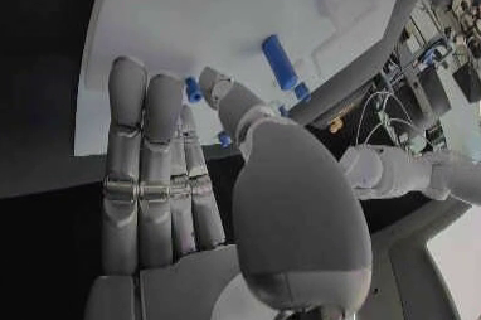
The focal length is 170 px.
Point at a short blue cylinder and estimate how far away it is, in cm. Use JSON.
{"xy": [273, 49], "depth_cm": 12.6}
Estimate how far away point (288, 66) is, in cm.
12.1
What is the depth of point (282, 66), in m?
0.122
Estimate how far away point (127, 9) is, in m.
0.070
